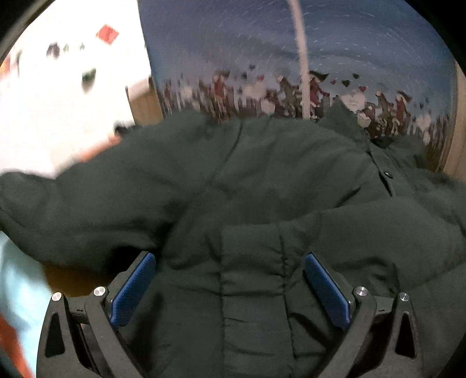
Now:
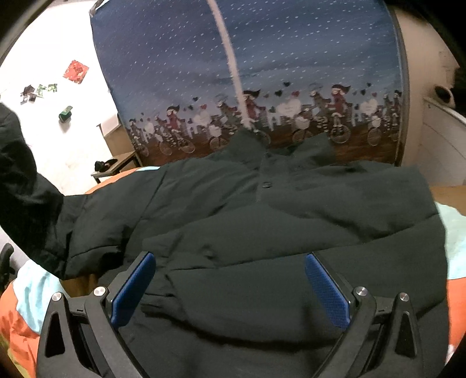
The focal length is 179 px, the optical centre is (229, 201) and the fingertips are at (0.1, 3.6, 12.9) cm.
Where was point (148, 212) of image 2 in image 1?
[222, 179]
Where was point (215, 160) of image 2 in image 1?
[318, 125]
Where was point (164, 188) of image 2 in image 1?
[250, 146]
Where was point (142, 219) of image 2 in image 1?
[210, 190]
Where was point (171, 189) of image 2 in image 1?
[264, 150]
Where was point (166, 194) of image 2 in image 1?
[255, 156]
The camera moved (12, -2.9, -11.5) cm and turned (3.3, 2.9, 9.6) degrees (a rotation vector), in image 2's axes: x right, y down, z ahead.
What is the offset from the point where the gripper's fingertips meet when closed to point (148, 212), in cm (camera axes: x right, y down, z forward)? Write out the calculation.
Match in image 1: (222, 179)
Lens distortion: too large to triangulate
Estimated depth ~ 28.1 cm
Right of the camera ~ -13.8 cm
Down from the camera ~ 1.9 cm
From the fingertips = (right, down, depth) - fingertips = (-13.8, 1.9, 28.1) - (0.1, 3.6, 12.9) = (-13.9, -1.7, 15.2) cm
Between the fingers? no
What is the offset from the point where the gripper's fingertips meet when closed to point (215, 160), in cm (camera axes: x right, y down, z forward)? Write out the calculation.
Match in image 1: (318, 125)
Lens distortion: too large to triangulate
Estimated depth ~ 34.1 cm
Right of the camera ~ -2.8 cm
Down from the camera ~ -8.0 cm
From the fingertips = (right, down, depth) - fingertips = (-2.8, -8.0, 34.1) - (0.1, 3.6, 12.9) = (-2.9, -11.6, 21.2) cm
Between the fingers? no
